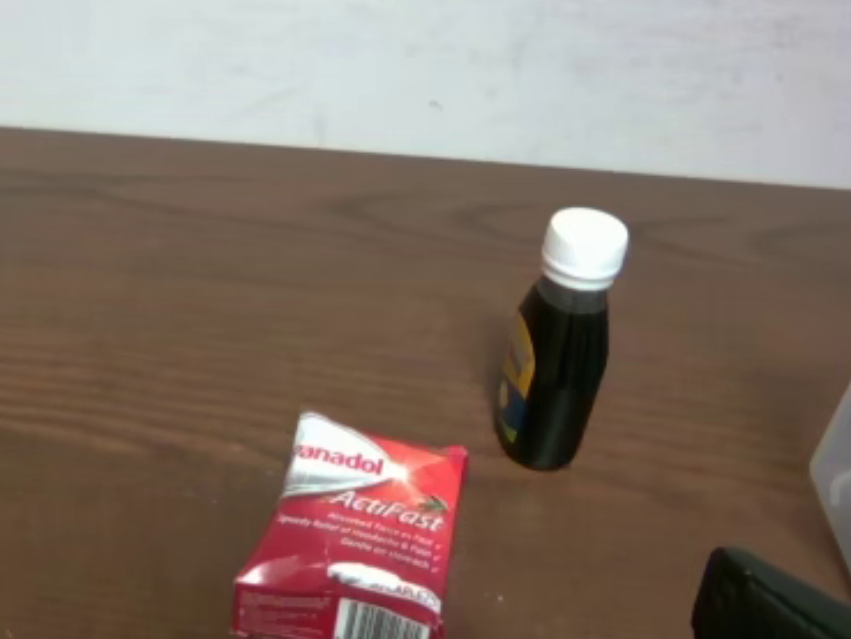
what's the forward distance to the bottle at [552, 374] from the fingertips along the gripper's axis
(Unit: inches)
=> 7.4 in.
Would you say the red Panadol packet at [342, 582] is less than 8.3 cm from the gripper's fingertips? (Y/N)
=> N.
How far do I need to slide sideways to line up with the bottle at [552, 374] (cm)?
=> Right by 9.1 cm.
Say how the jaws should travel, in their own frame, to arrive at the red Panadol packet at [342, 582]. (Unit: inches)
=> Right by 0.3 in, down by 4.2 in and forward by 4.3 in.
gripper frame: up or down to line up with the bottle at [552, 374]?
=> Down.
